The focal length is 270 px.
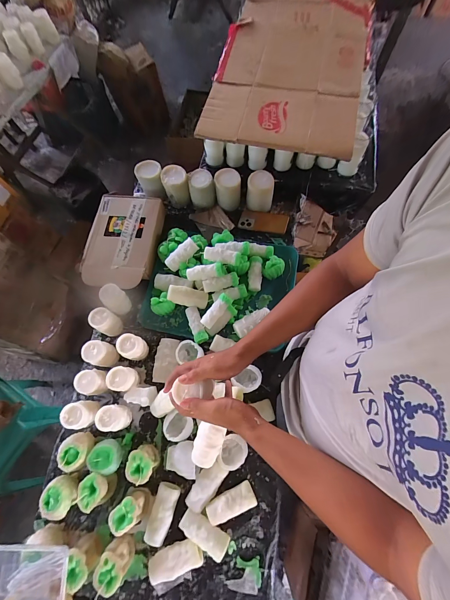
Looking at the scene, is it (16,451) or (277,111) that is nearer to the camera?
(277,111)

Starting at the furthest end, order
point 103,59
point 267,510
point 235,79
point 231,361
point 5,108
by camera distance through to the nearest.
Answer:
point 103,59, point 5,108, point 235,79, point 267,510, point 231,361

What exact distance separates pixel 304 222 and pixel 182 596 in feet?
4.23

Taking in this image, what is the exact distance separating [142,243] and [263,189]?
41.0 centimetres

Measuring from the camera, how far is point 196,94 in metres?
1.58

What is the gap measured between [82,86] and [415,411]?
232.4cm

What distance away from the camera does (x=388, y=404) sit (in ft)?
0.93

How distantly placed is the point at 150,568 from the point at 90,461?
0.851 feet

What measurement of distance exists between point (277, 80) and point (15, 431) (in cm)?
158.1

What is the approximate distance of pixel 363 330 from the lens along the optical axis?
0.34 meters

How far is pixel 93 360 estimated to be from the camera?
26.99 inches

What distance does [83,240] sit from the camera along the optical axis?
1.52m

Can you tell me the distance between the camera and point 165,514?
61.8 cm

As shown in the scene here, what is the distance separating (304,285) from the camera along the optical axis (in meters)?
0.49

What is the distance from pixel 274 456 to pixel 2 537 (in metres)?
1.50

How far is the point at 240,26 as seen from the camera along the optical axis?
1007 mm

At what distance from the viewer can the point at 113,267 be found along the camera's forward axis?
79.9 cm

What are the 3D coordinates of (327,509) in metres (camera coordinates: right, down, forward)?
(0.135, 0.276, 0.359)

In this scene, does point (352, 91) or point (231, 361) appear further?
point (352, 91)

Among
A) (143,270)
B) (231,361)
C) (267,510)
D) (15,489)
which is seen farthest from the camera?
(15,489)

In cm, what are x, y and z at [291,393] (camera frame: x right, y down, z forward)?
(13.6, 19.0, 55.6)

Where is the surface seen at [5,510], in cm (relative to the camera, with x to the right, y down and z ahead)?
(-94.8, 90.7, 117.7)

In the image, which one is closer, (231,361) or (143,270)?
(231,361)
